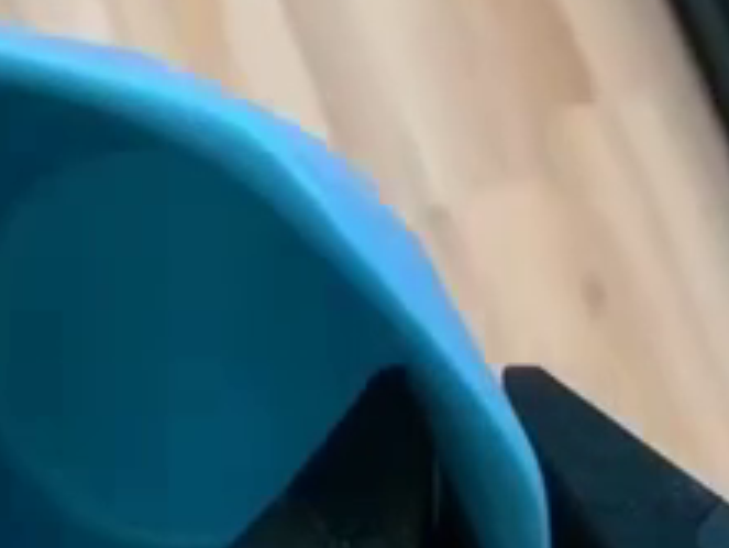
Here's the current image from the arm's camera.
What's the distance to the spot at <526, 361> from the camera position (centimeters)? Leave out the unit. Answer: 34.7
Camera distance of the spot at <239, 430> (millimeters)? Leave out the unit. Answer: 158
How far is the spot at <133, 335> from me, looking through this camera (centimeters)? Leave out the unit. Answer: 15.7
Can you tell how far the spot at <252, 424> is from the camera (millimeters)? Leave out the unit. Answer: 156
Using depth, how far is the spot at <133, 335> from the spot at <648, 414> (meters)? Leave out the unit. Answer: 0.230
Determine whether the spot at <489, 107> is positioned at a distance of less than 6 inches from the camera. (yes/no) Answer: No.
